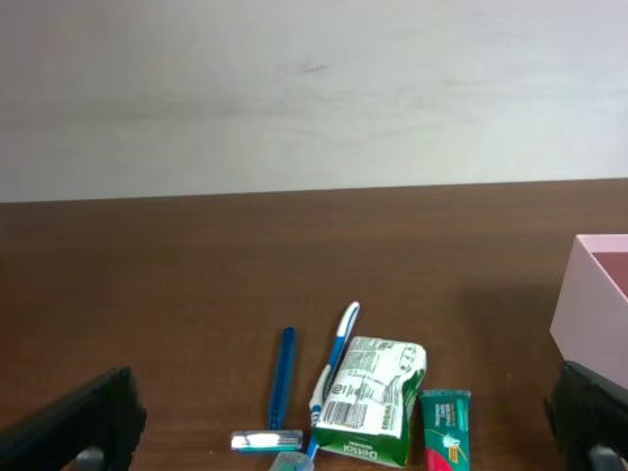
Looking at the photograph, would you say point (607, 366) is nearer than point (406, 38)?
Yes

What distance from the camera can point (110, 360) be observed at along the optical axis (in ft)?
1.17

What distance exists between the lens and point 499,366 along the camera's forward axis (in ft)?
1.01

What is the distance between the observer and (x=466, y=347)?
12.99 inches

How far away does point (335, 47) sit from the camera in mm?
534

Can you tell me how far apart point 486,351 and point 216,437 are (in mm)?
207

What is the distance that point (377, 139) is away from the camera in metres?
0.59

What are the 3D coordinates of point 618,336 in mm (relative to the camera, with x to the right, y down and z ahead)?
(178, 59, 233)

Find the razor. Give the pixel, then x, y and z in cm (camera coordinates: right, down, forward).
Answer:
(280, 385), at (-2.3, 10.7, 30.6)

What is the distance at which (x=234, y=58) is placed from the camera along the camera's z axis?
0.55m

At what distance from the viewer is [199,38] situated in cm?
54.4

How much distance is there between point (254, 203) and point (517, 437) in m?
0.44

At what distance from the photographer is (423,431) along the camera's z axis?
26.9 centimetres

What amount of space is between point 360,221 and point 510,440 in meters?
0.32

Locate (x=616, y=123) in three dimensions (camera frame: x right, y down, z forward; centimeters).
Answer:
(41.6, -15.4, 54.6)

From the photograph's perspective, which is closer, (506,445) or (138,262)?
(506,445)

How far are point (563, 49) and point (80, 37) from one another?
609 mm
